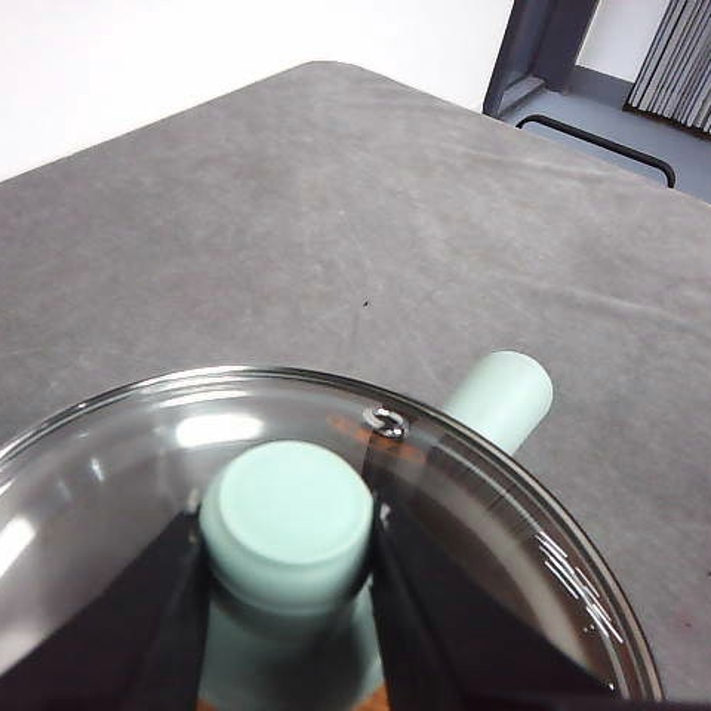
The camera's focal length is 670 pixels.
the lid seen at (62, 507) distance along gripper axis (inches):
1.6
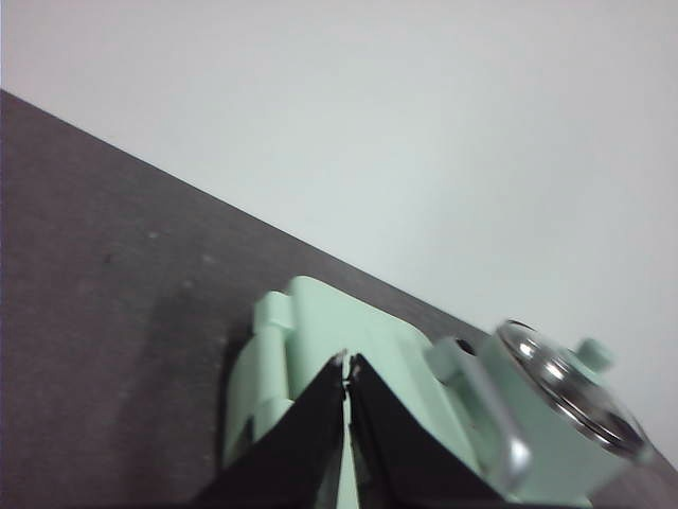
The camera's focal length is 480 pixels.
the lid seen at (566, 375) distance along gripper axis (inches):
10.3
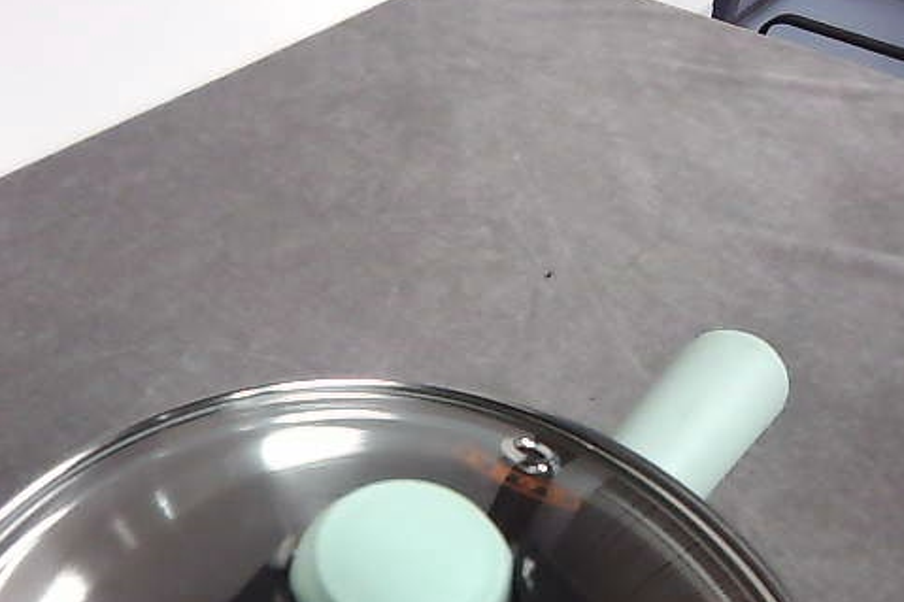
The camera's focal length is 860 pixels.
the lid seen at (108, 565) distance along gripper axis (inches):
1.4
